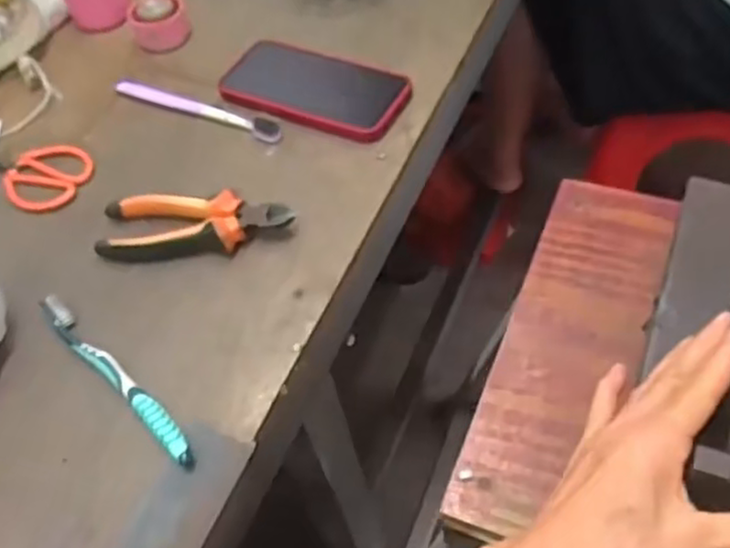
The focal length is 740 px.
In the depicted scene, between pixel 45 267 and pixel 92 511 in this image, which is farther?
pixel 45 267

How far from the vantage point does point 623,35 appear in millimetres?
954

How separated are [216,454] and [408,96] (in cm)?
34.2

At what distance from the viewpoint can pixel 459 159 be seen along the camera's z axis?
1259 millimetres

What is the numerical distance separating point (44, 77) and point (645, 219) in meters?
0.555

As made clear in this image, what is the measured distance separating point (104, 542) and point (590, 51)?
853 millimetres

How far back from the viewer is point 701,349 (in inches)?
14.97

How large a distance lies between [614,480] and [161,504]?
10.40 inches

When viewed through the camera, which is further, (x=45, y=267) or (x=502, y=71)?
(x=502, y=71)

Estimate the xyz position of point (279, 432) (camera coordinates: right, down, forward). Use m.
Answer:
(-0.058, 0.107, 0.500)

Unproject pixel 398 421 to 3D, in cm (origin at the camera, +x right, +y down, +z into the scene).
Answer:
(5.1, 22.4, 111.3)

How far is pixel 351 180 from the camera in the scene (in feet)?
1.961

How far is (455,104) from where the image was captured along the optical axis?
67.3cm

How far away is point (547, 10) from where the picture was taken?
3.385 ft

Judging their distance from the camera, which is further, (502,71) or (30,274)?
(502,71)

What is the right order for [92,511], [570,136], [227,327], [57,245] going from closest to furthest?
[92,511]
[227,327]
[57,245]
[570,136]

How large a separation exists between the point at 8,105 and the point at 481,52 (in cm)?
45.1

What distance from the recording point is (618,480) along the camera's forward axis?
34.0 cm

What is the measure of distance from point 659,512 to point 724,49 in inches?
29.14

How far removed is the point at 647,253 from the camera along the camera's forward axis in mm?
560

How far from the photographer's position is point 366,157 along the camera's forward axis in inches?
23.97

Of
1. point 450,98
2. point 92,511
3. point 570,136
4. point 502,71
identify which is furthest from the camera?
point 570,136

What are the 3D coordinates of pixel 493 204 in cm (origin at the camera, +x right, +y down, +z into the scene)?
(23.0, -12.4, 132.2)
